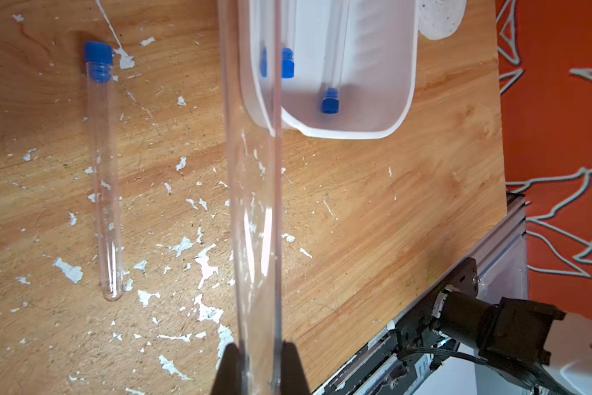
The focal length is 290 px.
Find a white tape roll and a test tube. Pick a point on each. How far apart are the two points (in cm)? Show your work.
White tape roll: pixel (441, 12), depth: about 35.7 cm
Test tube: pixel (98, 51), depth: about 17.8 cm
Offset across the image: about 34.9 cm
Depth offset = 35.7 - 17.8 = 17.9 cm
Total distance = sqrt(offset across the image^2 + depth offset^2) = sqrt(34.9^2 + 17.9^2) = 39.2 cm
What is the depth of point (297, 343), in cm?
30.1
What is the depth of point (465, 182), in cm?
44.2
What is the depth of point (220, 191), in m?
0.24
